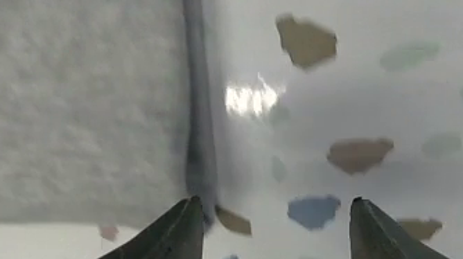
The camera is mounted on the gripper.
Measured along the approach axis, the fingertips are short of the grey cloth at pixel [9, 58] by 6.7 centimetres.
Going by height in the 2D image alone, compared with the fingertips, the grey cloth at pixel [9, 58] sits higher.
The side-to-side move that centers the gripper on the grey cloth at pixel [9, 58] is 9.6 centimetres to the left.
